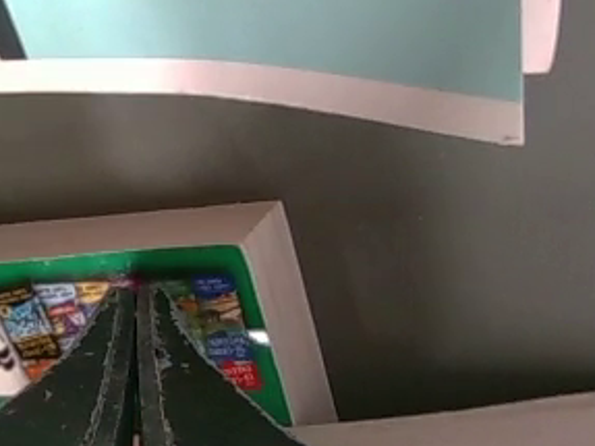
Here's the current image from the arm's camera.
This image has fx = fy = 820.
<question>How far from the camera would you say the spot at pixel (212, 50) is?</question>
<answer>The camera is 14.1 centimetres from the spot at pixel (212, 50).</answer>
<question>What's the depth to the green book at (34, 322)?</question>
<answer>The depth is 15.8 centimetres.</answer>
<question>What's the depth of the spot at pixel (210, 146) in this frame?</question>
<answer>The depth is 15.0 centimetres.</answer>
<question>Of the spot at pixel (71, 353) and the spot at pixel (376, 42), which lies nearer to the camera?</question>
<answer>The spot at pixel (71, 353) is the nearer one.</answer>
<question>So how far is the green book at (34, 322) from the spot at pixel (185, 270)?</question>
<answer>Just about 3.9 centimetres.</answer>
